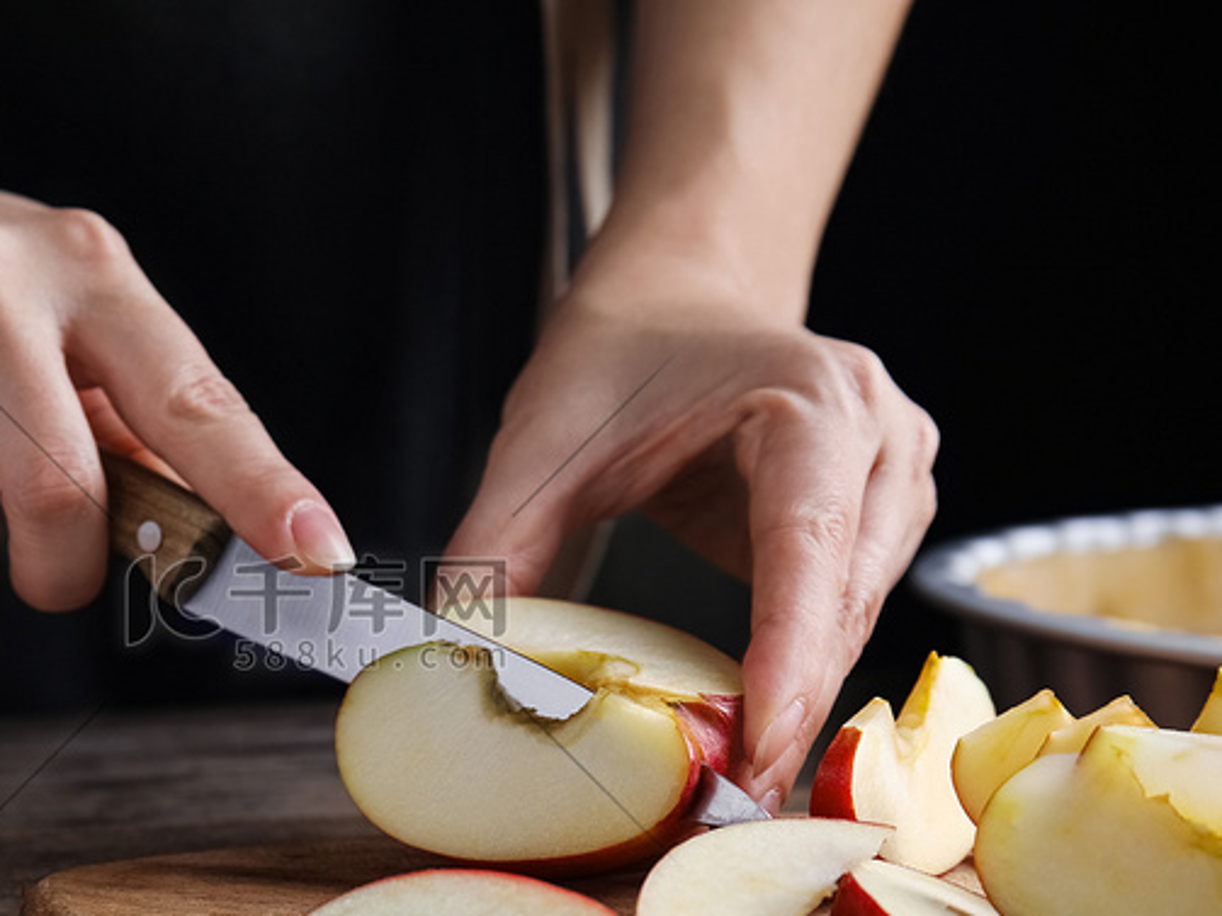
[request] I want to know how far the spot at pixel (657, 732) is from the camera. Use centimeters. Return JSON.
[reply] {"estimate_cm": 48.1}
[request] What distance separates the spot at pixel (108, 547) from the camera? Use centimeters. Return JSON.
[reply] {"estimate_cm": 53.8}
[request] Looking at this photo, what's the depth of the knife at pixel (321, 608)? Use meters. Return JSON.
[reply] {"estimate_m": 0.505}
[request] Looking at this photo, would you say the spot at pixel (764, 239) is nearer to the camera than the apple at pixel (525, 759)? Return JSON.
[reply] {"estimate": false}
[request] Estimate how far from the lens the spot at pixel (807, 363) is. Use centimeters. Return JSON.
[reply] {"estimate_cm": 54.9}
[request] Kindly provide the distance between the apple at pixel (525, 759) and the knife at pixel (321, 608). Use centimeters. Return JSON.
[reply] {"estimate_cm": 5.1}
